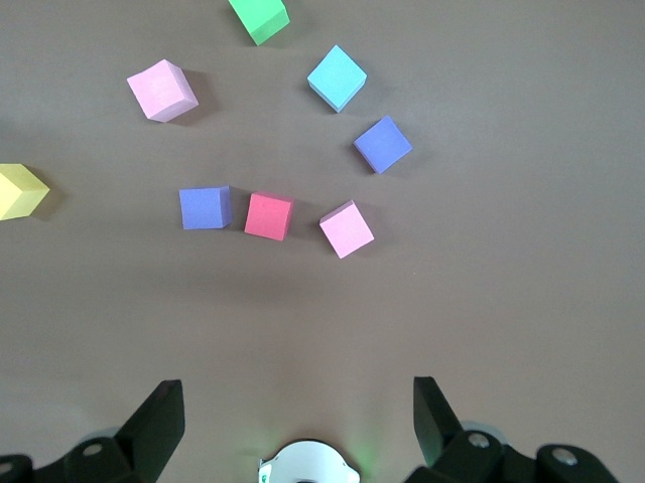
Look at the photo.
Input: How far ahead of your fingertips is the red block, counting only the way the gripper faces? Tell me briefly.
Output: Approximately 0.427 m.
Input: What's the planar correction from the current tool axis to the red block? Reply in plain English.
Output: 0.067 m to the left and 0.059 m up in the tool frame.
